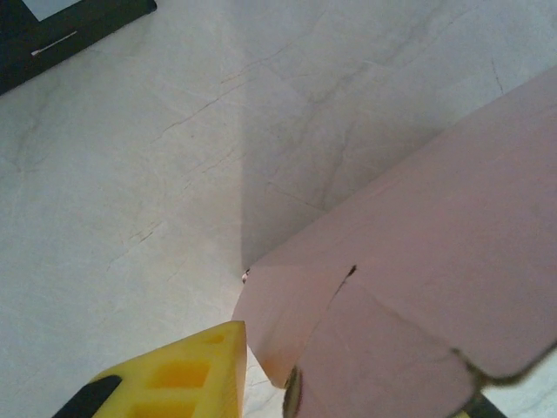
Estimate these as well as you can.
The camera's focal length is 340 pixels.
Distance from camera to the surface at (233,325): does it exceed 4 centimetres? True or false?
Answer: true
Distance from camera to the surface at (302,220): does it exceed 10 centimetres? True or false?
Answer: true
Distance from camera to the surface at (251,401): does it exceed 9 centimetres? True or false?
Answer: true
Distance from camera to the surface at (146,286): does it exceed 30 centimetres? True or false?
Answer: false
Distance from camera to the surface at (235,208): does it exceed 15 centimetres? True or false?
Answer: true
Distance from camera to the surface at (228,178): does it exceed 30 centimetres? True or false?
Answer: false
